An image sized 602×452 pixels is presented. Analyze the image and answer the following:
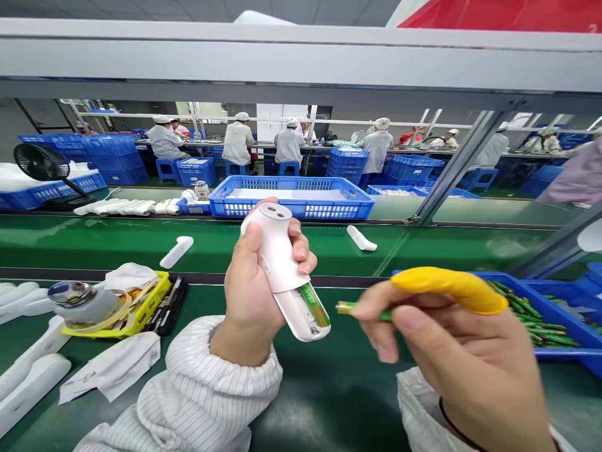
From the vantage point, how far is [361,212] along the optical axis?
2.512 ft

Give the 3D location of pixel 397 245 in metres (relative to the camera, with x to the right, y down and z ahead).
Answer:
(0.403, 0.113, 0.889)

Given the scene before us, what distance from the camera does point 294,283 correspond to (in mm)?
151

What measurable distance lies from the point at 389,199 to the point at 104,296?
1.922 meters

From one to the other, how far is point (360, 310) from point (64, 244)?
4.289ft

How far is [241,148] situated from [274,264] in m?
3.422

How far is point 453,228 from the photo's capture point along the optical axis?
92.9 cm

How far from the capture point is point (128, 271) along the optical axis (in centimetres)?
33.5

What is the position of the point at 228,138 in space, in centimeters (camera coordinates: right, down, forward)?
(-115.8, -185.2, 300.7)

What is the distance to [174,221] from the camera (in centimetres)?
73.9

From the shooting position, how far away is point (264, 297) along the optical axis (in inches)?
5.56

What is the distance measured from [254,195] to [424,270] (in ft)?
3.283

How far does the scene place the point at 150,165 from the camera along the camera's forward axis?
325.8 cm

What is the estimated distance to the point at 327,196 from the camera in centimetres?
107.3

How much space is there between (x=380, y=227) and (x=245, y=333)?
0.783 metres

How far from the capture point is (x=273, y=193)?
1.028 metres

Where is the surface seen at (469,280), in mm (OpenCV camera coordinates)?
(84, 36, 110)
